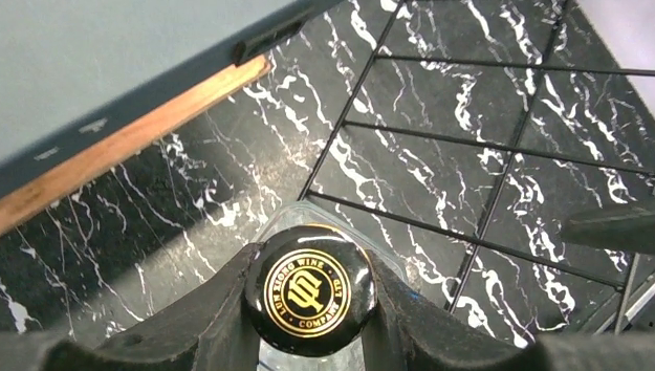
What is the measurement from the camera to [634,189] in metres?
0.573

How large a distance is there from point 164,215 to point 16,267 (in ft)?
0.416

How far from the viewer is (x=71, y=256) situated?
0.384 meters

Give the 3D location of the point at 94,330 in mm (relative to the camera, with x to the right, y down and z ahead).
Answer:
(-200, 125, 378)

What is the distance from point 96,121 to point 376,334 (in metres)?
0.103

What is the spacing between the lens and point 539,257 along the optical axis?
0.505 metres

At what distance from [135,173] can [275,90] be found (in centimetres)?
15.8

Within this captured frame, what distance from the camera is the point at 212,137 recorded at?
1.434 feet

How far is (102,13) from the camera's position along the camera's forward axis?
132mm

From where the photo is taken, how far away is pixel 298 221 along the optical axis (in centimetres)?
44.5

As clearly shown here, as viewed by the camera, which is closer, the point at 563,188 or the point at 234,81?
the point at 234,81

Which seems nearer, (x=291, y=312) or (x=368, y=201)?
(x=291, y=312)

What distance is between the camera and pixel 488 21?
55.6 cm

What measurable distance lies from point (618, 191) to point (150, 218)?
547 millimetres

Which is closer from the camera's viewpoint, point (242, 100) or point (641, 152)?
point (242, 100)

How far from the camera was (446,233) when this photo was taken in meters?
0.481

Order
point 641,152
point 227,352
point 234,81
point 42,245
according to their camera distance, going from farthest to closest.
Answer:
point 641,152
point 234,81
point 42,245
point 227,352

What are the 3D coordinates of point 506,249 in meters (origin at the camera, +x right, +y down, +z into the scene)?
(0.195, 0.070, 0.495)

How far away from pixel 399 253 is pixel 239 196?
17.4 cm

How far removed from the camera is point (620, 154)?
22.71 inches

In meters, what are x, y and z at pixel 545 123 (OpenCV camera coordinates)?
(0.263, -0.075, 0.552)

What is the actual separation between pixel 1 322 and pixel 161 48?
13.74 inches

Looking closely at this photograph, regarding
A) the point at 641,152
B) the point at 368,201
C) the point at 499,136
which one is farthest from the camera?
the point at 641,152
